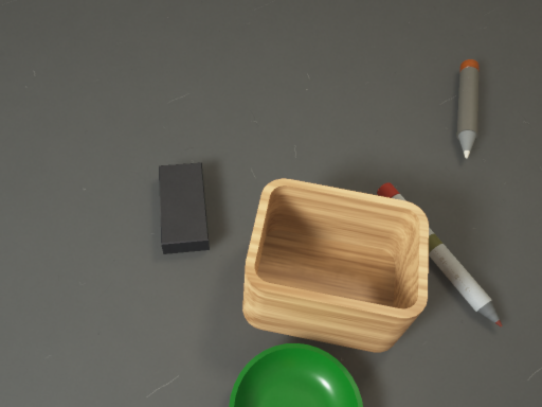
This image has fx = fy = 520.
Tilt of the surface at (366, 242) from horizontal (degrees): 88
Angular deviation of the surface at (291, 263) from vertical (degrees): 90
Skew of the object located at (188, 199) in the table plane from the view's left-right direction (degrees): 82
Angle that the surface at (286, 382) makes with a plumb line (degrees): 86
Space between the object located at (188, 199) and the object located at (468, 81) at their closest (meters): 0.219
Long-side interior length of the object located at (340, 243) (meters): 0.097
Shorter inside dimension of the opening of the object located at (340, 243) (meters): 0.070
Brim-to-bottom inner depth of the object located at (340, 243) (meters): 0.059
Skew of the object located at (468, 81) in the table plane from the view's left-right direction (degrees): 77
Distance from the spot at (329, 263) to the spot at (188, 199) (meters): 0.113
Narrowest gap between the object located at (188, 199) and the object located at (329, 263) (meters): 0.033
